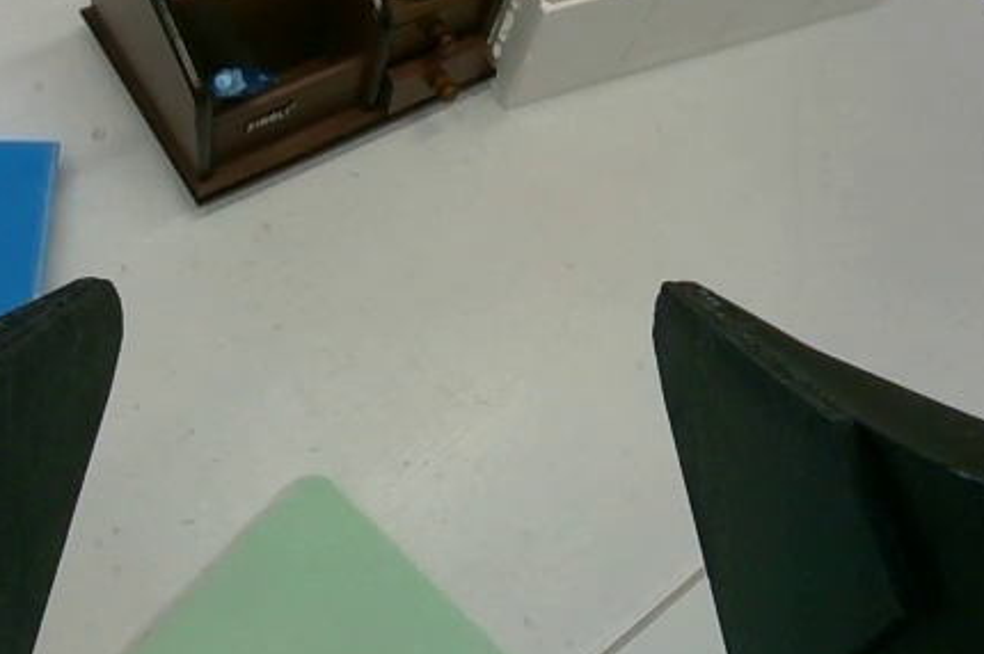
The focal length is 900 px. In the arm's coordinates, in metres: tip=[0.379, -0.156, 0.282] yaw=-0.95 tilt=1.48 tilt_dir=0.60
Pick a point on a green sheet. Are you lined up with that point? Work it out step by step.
Green sheet: at (310, 634)
Spot straight below the gripper: (292, 600)
Gap right in the picture ≈ 0.008 m
Gap up in the picture ≈ -0.013 m
Picture right, in the arm's axes = (cos(yaw), sin(yaw)) = (cos(-0.95), sin(-0.95)) = (0.582, -0.813)
Picture up, in the arm's axes = (-sin(yaw), cos(yaw)) = (0.813, 0.582)
Move = gap right × picture right + gap up × picture up = 0.008 × (0.582, -0.813) + (-0.013) × (0.813, 0.582) = (-0.006, -0.014) m
New position = tip + move = (0.379, -0.156) + (-0.006, -0.014) = (0.373, -0.170) m
Distance to move = √((-0.006)² + (-0.014)²) = 0.015 m
Lined up (within 0.02 m)? 0.015 < 0.02, so yes
